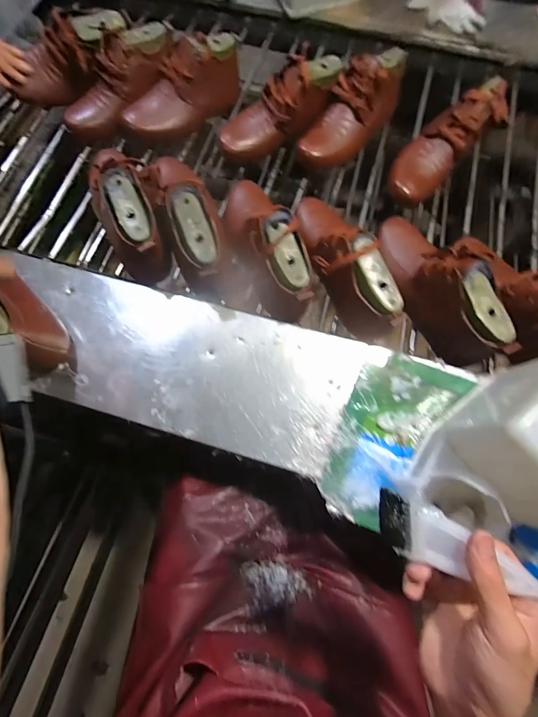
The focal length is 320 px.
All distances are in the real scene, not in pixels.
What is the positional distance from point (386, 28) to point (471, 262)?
0.741 m

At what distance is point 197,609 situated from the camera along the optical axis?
17.28 inches

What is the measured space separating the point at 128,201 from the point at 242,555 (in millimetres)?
562

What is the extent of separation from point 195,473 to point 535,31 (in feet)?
5.124

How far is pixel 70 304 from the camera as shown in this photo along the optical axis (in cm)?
52.0

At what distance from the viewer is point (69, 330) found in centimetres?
50.6

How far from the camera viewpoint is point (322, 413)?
460 mm

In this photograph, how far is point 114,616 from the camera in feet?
3.194

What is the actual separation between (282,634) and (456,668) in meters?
0.311

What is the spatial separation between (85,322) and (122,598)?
943mm

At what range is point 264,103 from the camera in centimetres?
60.7

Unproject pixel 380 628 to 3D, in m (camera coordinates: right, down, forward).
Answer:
(0.156, 0.377, 0.453)

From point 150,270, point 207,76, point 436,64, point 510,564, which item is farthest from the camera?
point 436,64

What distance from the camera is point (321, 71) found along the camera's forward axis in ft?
1.951

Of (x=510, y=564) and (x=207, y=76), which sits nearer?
(x=510, y=564)

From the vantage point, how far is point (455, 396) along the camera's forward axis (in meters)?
0.461

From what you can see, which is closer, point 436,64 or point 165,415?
point 165,415

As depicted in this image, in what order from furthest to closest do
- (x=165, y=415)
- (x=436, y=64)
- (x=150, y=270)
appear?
(x=436, y=64), (x=150, y=270), (x=165, y=415)

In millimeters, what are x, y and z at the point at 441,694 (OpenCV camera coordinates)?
(132, 258, 249)

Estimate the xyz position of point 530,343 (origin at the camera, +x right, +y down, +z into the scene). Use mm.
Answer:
(368, -21, 457)

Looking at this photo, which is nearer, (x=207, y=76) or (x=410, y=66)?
(x=207, y=76)

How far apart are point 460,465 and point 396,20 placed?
3.392ft

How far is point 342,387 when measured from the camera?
46.6 centimetres
